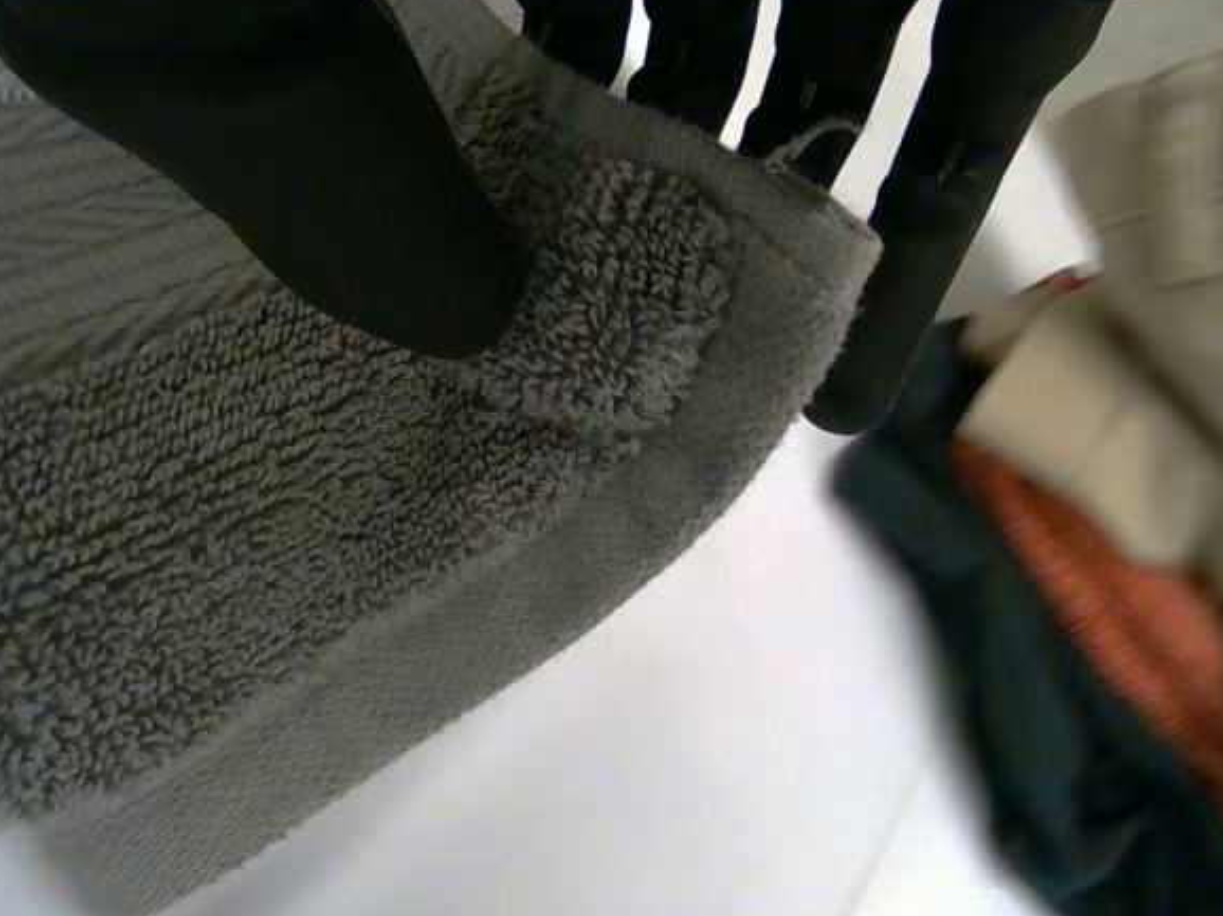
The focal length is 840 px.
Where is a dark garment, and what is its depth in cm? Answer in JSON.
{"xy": [1101, 819], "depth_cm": 25.6}
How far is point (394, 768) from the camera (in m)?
0.16
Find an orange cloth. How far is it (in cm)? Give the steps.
Pixel: (1143, 625)
Endpoints: (1092, 663), (1191, 580)
Span in the image = √((1191 - 1092)² + (663 - 580)²) = 129 px
Real span ≈ 3.7 cm
Depth = focal length × real span / span in the image = 840 × 3.7 / 129 = 24.1 cm
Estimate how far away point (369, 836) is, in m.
0.16
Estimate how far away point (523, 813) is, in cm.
17.9
